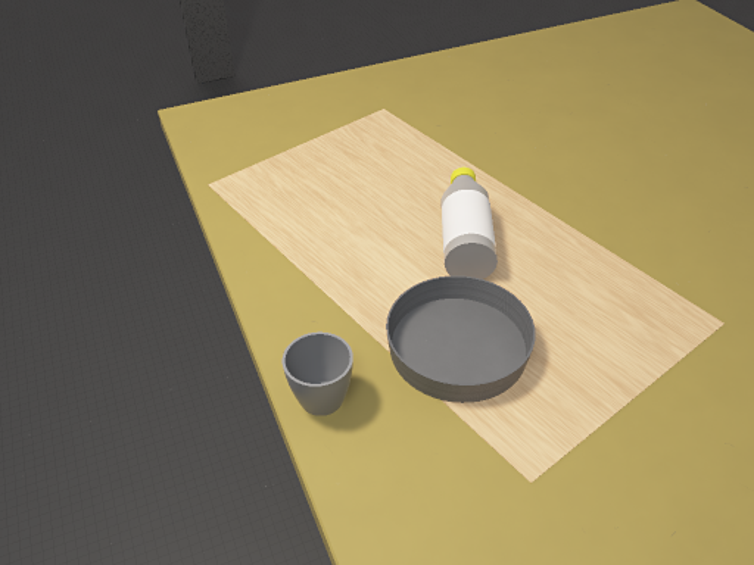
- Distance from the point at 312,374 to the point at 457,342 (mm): 148 millimetres
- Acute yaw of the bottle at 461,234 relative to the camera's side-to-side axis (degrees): 88°
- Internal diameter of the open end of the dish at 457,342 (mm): 139 millimetres
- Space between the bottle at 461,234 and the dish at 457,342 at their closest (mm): 23 millimetres
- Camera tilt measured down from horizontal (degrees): 44°
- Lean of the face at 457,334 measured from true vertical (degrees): 90°
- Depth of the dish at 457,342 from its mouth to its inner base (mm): 28 millimetres
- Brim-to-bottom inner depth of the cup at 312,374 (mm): 55 millimetres
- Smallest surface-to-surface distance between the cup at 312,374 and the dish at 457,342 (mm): 45 millimetres
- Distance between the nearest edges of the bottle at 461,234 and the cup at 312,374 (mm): 168 millimetres
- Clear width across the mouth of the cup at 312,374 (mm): 57 millimetres
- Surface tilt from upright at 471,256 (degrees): 0°
